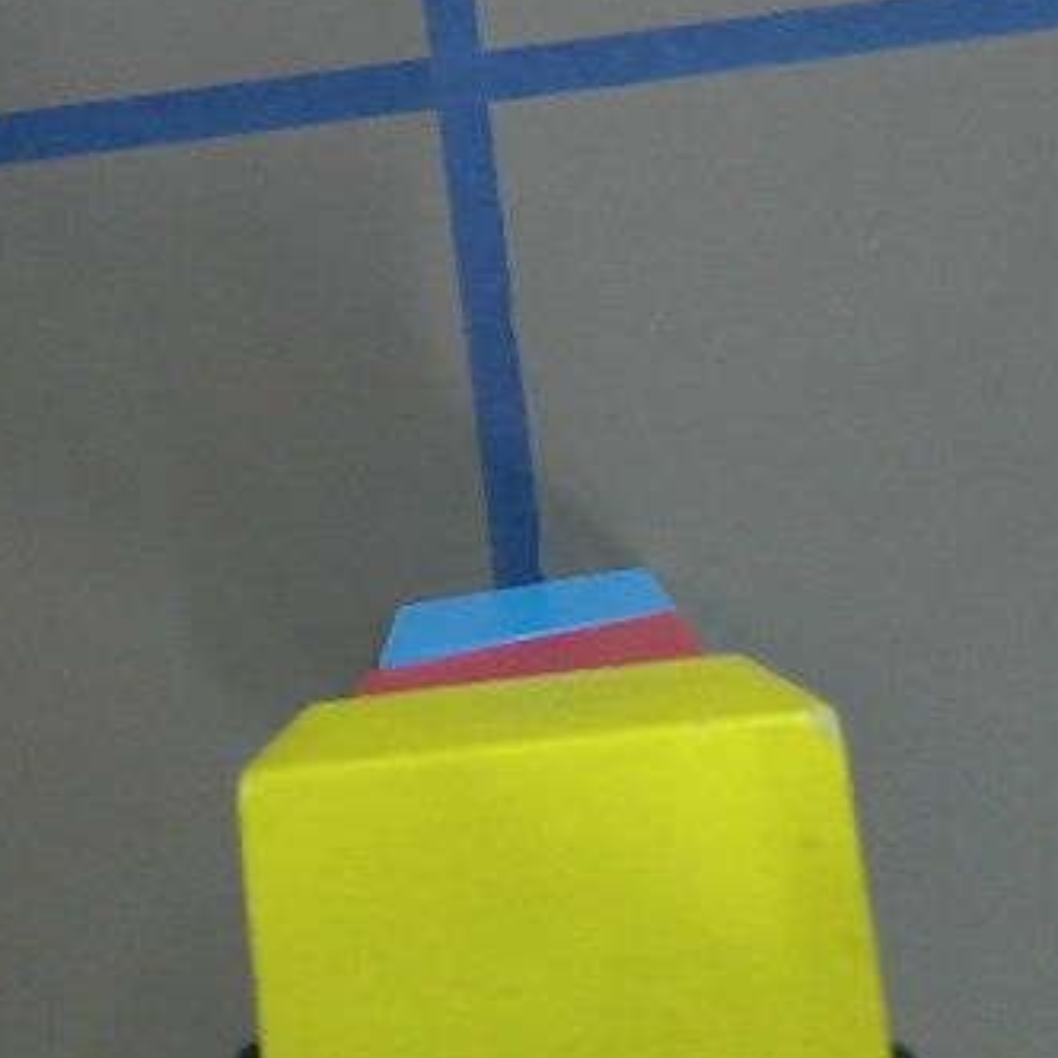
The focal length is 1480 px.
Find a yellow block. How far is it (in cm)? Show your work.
Location: (559, 871)
Edge pixels: (246, 866), (862, 866)
Apparent size = 862 − 246 = 616 px
Physical size ≈ 5.5 cm
Depth = focal length × physical size / apparent size = 1480 × 5.5 / 616 = 13.2 cm
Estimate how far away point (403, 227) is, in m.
0.28
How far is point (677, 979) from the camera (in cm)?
13.2
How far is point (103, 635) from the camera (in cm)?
28.5
